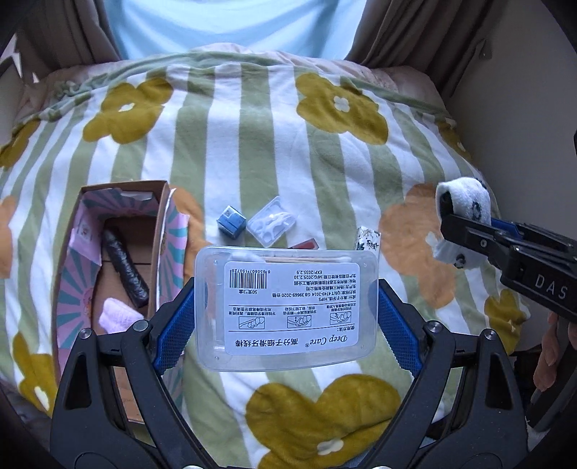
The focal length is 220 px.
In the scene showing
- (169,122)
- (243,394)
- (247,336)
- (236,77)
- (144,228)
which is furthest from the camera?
(236,77)

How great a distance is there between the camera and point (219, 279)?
88 mm

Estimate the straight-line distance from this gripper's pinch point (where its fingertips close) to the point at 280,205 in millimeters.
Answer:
280

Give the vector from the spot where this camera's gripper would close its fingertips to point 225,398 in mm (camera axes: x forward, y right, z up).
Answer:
(98, -89, -211)

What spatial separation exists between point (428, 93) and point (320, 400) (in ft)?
3.317

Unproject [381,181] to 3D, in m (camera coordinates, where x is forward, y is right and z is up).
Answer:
(0.451, 0.202, 0.088)

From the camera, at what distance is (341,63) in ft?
2.037

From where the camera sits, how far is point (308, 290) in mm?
93

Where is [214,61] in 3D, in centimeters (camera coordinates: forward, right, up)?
(48.5, -21.3, 45.6)

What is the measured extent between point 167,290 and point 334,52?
107.7 centimetres

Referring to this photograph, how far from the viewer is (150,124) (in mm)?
381

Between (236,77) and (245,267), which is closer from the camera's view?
(245,267)

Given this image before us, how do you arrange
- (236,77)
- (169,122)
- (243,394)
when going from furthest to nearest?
(236,77), (169,122), (243,394)

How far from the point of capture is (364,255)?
4.08 inches

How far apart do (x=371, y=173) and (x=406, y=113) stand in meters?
0.360

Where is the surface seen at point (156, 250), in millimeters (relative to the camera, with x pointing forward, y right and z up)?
(229, -158, -34)

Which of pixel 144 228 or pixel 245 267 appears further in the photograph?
pixel 144 228

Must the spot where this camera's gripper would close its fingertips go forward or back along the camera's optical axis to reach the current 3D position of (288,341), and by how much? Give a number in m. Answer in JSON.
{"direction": "back", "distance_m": 0.044}

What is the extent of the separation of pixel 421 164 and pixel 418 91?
0.455 m

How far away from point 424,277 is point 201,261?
43.8 cm

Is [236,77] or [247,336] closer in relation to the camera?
[247,336]

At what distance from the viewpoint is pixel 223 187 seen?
1.288 ft

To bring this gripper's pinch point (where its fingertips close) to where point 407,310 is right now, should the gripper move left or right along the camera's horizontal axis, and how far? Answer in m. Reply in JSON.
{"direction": "right", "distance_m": 0.051}

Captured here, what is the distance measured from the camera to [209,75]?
47.7cm

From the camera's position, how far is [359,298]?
0.097m

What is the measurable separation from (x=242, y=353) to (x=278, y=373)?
0.243 metres

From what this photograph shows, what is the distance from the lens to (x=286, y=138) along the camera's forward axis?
429 millimetres
